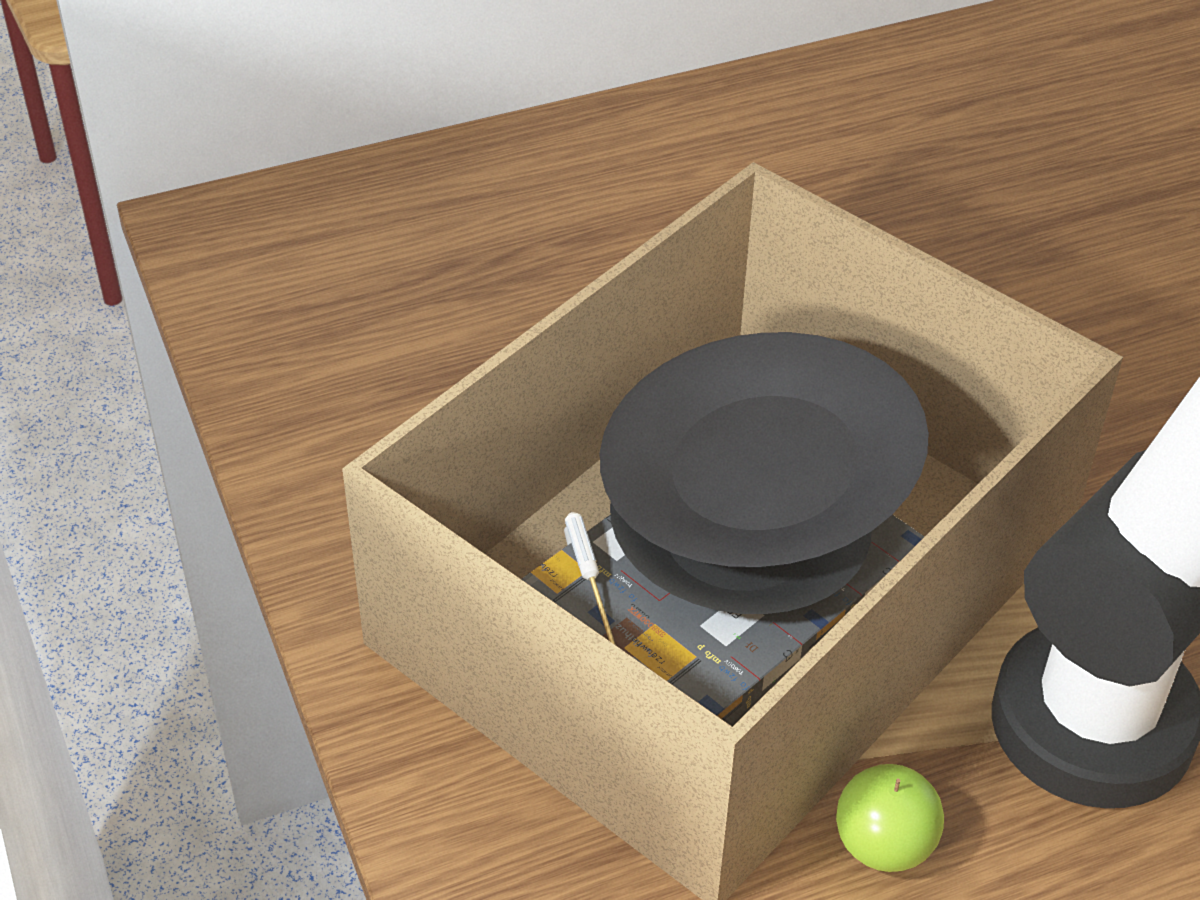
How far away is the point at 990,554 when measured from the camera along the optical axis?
121.7 cm

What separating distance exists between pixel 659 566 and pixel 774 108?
2.030 ft

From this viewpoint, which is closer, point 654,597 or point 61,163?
point 654,597

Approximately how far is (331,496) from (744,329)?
1.113ft

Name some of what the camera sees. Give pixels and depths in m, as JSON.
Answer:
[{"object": "plate", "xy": [763, 449], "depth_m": 1.259}]

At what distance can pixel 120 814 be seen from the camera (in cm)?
226.8

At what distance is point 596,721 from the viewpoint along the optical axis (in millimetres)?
1110

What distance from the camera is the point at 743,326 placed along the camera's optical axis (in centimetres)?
145.9

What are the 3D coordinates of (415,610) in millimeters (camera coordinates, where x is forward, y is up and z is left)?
(1192, -100, 115)

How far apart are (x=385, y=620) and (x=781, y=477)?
0.271 metres

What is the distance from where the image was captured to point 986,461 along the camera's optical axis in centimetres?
135.8

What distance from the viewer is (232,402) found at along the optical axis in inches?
56.25

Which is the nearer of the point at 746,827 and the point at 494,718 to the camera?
the point at 746,827

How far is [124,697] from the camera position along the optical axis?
2385 mm

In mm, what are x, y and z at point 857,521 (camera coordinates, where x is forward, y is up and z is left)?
(1186, -44, -159)

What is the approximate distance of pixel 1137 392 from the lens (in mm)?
1449

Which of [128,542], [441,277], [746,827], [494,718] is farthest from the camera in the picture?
[128,542]

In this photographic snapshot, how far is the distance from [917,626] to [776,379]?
0.702 ft
